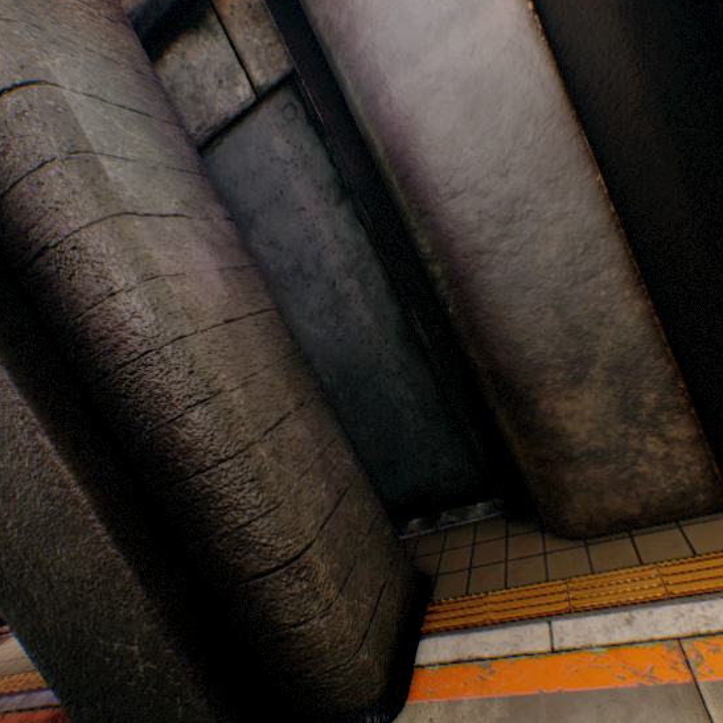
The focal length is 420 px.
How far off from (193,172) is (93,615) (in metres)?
3.22

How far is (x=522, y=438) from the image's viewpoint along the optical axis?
137 inches

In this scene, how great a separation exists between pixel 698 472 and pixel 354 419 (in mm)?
3191

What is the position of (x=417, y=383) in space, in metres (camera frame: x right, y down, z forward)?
(0.61, 0.25, 4.55)

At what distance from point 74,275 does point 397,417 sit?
3.21 m

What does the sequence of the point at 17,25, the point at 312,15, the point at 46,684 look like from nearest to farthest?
the point at 17,25, the point at 312,15, the point at 46,684

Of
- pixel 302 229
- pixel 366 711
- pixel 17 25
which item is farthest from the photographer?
pixel 302 229

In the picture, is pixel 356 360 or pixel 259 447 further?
pixel 356 360

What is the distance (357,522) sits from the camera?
342 cm

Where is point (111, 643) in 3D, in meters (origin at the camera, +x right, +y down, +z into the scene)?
(-1.65, 1.86, 2.83)

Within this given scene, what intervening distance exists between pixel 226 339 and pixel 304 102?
8.81ft

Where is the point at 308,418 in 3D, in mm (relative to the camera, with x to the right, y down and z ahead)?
(-417, 458, 3400)

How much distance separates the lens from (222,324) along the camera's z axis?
2966 millimetres

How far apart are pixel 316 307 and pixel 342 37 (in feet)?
7.86

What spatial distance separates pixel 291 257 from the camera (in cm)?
464

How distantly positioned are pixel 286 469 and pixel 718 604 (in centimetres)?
282

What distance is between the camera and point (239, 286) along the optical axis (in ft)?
10.9

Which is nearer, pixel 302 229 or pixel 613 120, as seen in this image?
pixel 613 120

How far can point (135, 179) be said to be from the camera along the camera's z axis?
2.80 meters

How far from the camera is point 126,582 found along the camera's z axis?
8.52 ft

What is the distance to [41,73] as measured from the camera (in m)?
2.51

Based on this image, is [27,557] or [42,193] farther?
[27,557]

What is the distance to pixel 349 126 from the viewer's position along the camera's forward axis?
12.3 feet
